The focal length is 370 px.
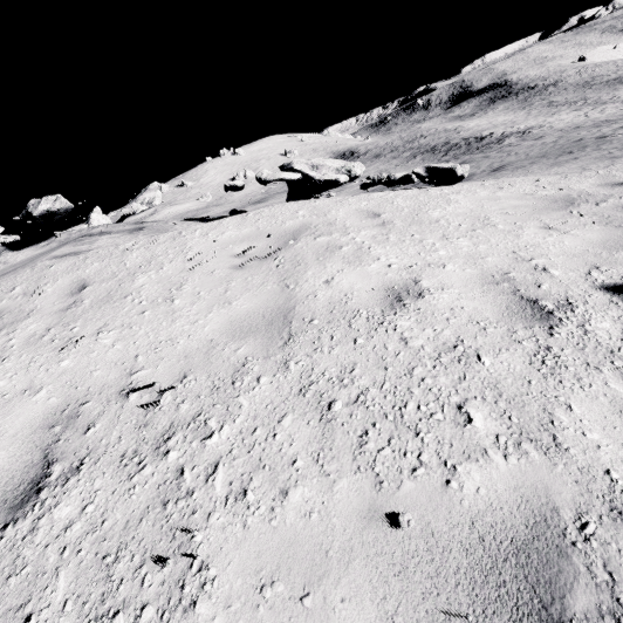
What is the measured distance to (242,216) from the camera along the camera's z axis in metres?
6.03

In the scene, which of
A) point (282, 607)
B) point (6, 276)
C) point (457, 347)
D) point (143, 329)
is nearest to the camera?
point (282, 607)

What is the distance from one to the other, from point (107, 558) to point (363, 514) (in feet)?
4.89

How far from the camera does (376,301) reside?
3.43 m

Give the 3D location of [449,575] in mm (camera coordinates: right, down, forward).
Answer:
(608, 1157, 1719)

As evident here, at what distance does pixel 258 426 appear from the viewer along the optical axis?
267 centimetres

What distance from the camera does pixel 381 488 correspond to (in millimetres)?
2093

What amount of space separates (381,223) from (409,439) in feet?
11.6

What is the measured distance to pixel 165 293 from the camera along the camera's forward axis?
15.0ft

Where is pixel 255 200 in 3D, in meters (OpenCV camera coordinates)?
(-10.60, -21.33, 70.60)

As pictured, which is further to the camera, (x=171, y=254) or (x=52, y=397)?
(x=171, y=254)

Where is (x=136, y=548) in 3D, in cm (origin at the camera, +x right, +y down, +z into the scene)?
(-99, 134, 224)

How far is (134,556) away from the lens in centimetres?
221

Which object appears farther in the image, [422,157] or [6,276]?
[422,157]

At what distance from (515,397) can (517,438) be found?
0.33 meters

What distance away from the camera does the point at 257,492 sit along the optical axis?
2.29 meters

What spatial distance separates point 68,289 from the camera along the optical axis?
505 cm

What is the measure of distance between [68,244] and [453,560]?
8.33 metres

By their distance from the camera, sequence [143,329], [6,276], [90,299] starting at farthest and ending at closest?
[6,276], [90,299], [143,329]

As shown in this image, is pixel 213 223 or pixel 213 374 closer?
pixel 213 374

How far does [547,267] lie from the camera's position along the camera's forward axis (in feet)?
12.6

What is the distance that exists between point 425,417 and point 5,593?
8.57 ft

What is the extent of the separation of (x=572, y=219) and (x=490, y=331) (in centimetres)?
325
